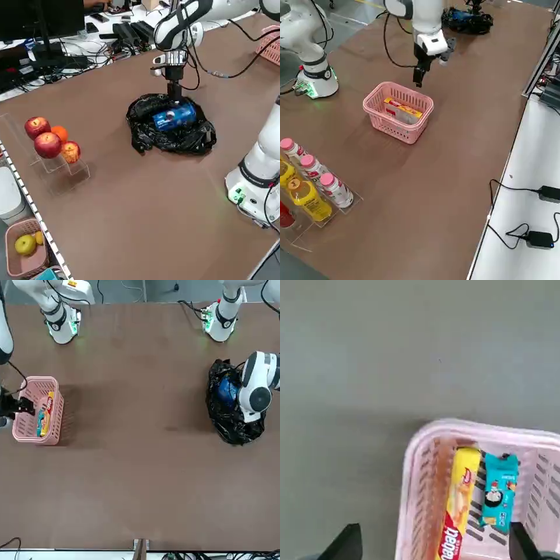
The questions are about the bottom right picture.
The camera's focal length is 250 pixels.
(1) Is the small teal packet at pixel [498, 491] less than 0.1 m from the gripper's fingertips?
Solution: No.
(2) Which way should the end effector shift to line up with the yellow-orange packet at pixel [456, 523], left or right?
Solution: Right.
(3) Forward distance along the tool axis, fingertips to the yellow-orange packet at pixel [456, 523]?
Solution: ~176 mm.
